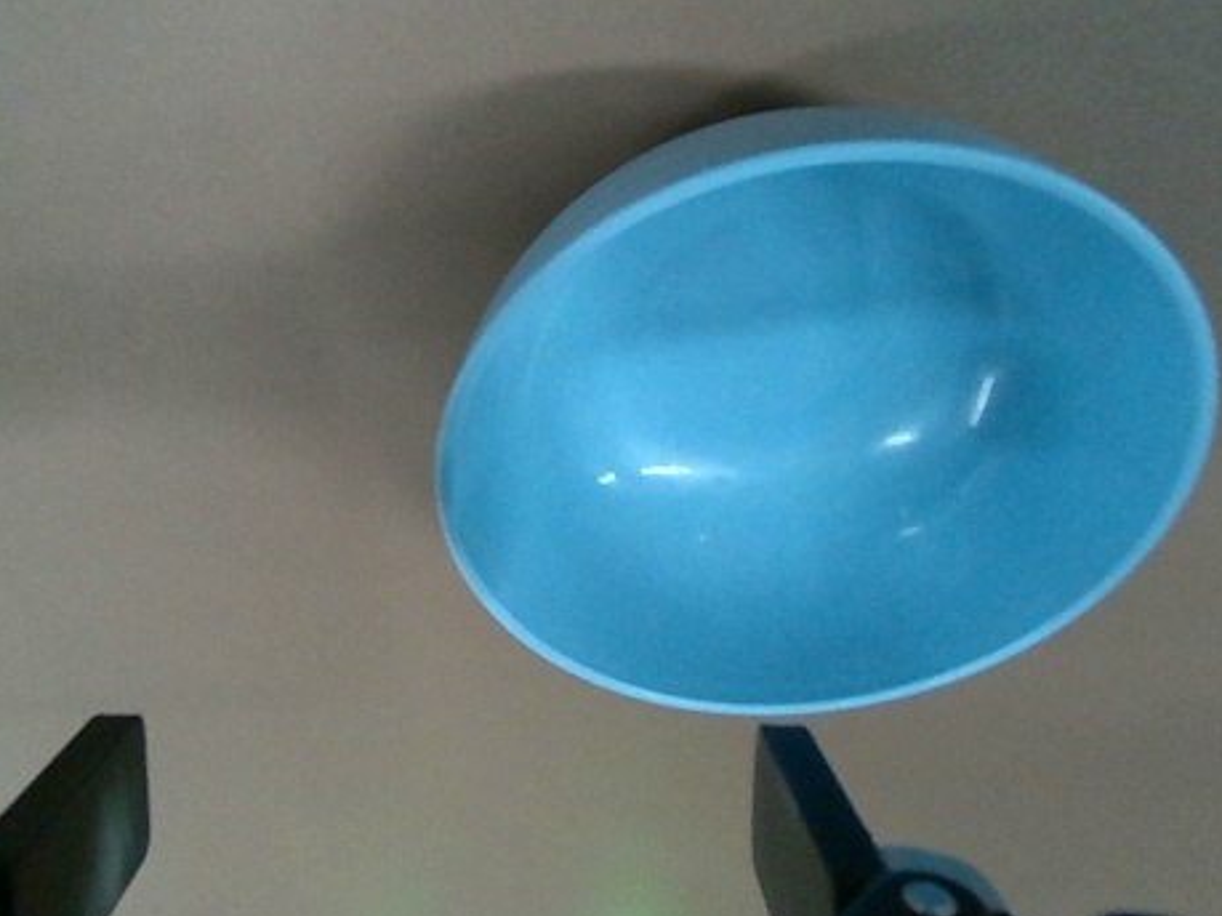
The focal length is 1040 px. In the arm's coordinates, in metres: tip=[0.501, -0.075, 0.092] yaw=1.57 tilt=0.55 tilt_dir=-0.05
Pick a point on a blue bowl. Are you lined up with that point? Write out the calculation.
Blue bowl: at (837, 398)
Going straight down, the gripper lands at: (468, 579)
Error right in the image ≈ 0.080 m
Error up in the image ≈ 0.009 m
Image right, in the arm's axes = (cos(yaw), sin(yaw)) = (cos(1.57), sin(1.57)) = (0.001, 1.000)
Image up, in the arm's axes = (-sin(yaw), cos(yaw)) = (-1.000, 0.001)
Move = error right * image right + error up * image up = 0.080 * (0.001, 1.000) + 0.009 * (-1.000, 0.001) = (-0.009, 0.080) m
Target = tip + move = (0.501, -0.075) + (-0.009, 0.080) = (0.492, 0.005) m
Distance to move = sqrt((-0.009)^2 + 0.080^2) = 0.081 m
Lined up (within 0.02 m)? 0.081 >= 0.02, so no
